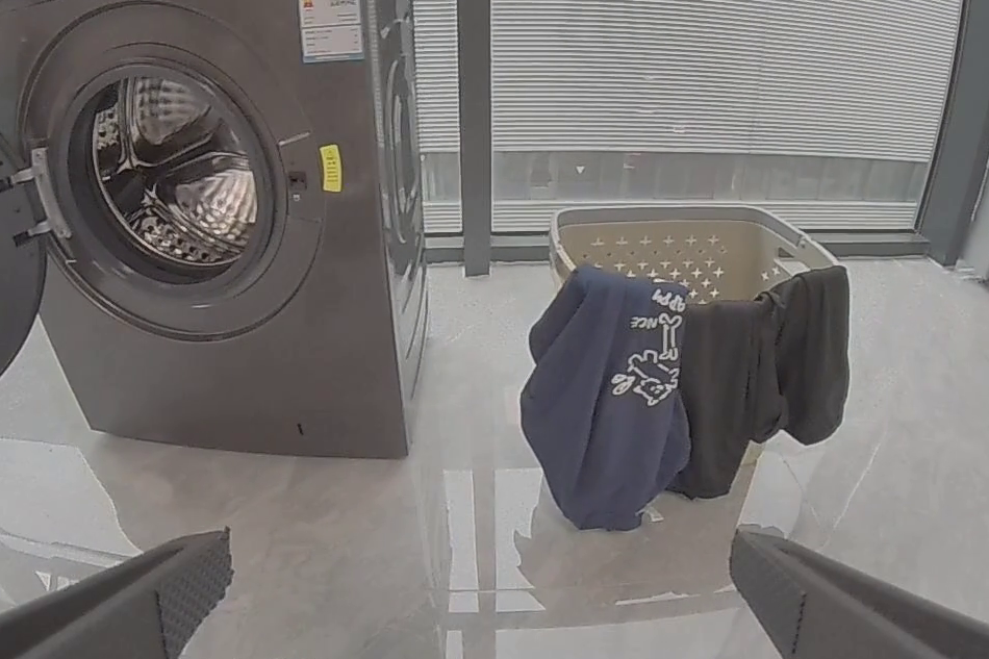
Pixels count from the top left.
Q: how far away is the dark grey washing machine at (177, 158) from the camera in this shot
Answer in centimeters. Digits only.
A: 90.3
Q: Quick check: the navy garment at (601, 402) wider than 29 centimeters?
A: no
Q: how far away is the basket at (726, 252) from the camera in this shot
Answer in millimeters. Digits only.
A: 859
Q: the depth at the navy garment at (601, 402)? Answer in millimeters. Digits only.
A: 611
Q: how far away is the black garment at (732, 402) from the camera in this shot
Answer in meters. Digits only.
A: 0.641
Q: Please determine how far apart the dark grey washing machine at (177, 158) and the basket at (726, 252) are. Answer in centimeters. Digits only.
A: 97.5
